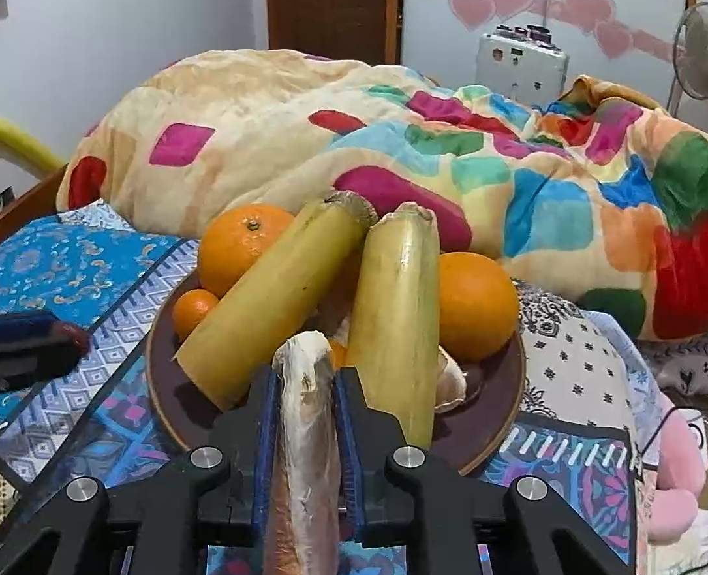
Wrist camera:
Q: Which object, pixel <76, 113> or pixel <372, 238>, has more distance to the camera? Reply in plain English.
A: Pixel <76, 113> is the more distant one.
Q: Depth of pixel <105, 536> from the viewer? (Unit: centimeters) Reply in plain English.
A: About 5.5 cm from the camera.
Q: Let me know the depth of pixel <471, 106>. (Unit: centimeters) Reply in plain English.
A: About 85.5 cm.
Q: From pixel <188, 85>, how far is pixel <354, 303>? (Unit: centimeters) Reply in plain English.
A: 63.6 cm
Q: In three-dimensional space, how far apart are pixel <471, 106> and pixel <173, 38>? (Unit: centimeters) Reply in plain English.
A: Around 157.6 cm.
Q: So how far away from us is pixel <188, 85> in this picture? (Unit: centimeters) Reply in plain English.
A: Depth: 60.6 cm.
